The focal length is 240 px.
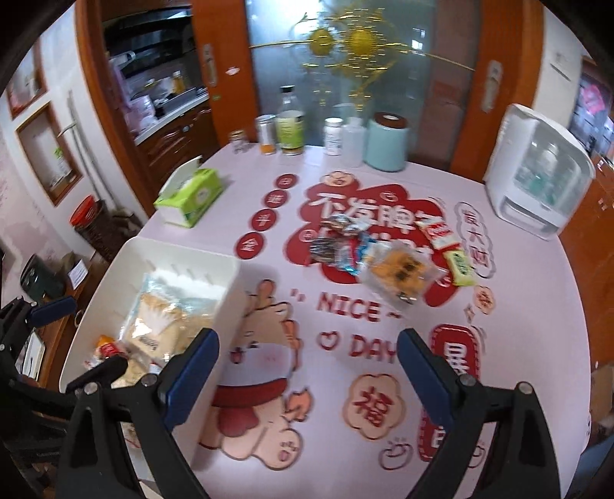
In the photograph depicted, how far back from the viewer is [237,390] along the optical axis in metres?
0.268

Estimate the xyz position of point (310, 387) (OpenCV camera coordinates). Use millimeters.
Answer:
(3, 157, 271)

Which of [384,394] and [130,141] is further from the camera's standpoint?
[130,141]

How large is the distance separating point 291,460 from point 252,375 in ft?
0.417

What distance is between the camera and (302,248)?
402mm

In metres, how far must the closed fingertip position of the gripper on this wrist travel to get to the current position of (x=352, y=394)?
0.194

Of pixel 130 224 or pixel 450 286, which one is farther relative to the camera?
pixel 130 224

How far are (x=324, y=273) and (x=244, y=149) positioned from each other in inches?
19.42

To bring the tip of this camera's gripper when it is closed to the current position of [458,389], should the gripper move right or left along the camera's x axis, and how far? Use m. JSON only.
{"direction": "right", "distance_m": 0.055}

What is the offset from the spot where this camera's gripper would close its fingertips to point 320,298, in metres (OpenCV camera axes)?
(0.018, 0.014, 0.216)

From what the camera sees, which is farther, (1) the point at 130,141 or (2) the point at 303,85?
(1) the point at 130,141

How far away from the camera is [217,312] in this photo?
241 millimetres

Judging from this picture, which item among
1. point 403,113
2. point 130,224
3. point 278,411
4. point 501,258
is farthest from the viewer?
point 130,224

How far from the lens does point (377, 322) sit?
1.045 ft

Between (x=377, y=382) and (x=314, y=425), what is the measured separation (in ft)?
0.324

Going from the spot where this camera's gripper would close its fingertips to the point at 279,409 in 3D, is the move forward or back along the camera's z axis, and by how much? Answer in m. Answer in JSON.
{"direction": "forward", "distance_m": 0.125}

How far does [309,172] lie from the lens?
541 millimetres

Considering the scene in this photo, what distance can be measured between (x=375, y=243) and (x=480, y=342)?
24.3cm

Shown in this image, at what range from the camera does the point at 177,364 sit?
8.0 centimetres

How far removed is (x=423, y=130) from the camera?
52.5 cm

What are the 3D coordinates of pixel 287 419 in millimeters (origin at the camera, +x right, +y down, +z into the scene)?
(-25, 194, 246)

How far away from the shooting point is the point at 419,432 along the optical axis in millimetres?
220

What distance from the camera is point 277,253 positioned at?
398 millimetres

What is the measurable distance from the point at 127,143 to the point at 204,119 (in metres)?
0.758

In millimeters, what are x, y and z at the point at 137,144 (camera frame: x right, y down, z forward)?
(-918, -645, 893)

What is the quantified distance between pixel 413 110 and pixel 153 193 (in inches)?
51.56

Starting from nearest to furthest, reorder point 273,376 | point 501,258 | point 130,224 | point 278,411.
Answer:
point 278,411 → point 273,376 → point 501,258 → point 130,224
